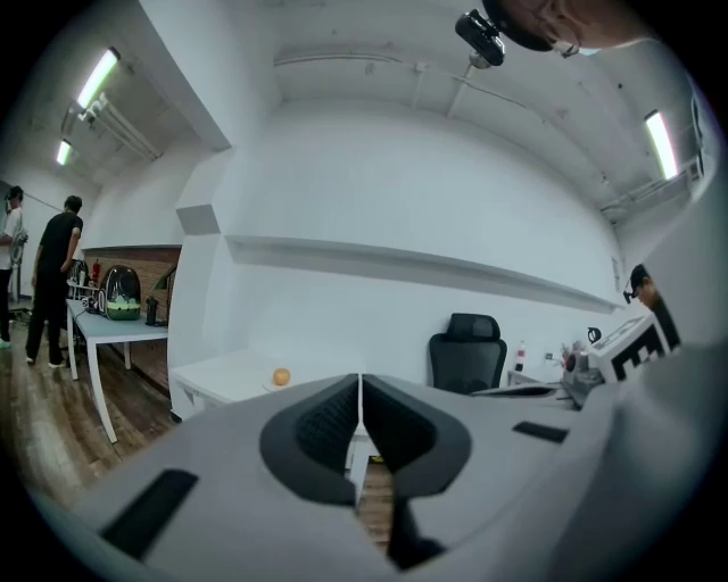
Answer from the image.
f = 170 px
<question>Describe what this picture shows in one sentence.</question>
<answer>A wide-angle view past a dark two-jawed gripper shows a white-walled room with a few people, tables and a black office chair.</answer>
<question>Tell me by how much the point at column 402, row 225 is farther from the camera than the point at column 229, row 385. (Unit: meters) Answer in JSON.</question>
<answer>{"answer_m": 0.480}</answer>
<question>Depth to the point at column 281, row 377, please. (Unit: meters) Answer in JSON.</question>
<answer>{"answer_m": 0.601}</answer>
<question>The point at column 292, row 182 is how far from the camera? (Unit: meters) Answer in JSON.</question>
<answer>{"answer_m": 0.977}</answer>
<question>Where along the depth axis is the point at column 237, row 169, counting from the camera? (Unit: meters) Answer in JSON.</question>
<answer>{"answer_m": 0.874}</answer>
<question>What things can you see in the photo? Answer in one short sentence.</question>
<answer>There are tables, an office chair, a round orange object, a bottle, a backpack-like case with a clear front, ceiling lights and several people.</answer>
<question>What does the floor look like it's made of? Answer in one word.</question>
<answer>Wood</answer>
